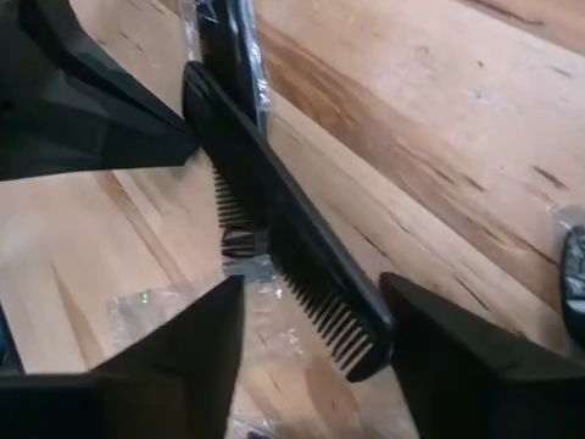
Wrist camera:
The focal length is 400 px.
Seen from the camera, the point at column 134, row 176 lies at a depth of 19.4 centimeters.
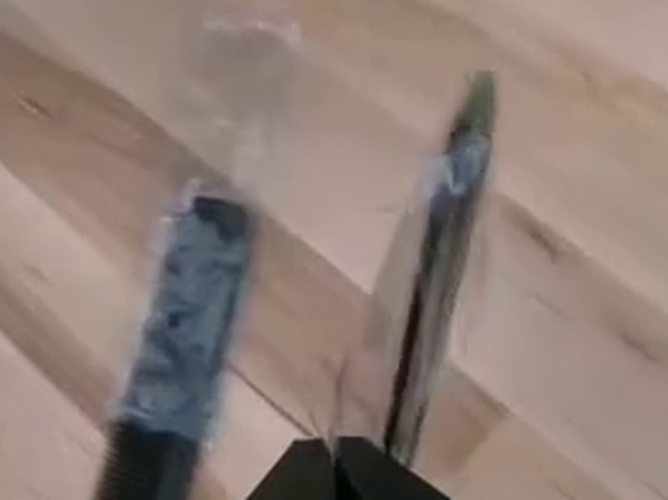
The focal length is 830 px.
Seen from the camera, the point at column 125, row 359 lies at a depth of 25.4 centimeters.
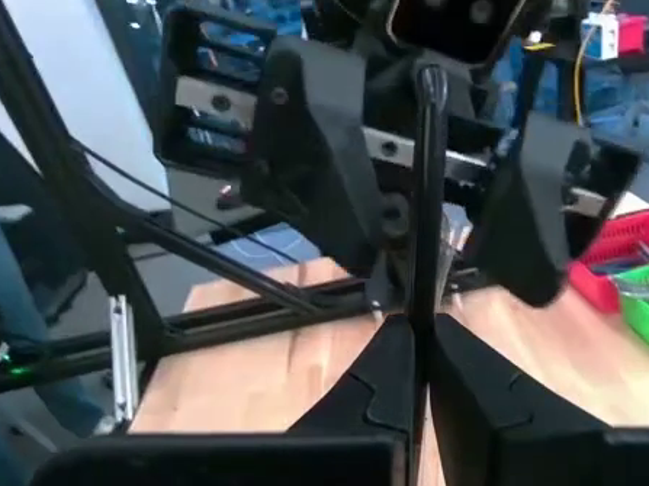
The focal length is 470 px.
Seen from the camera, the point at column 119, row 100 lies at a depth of 348.8 centimeters.
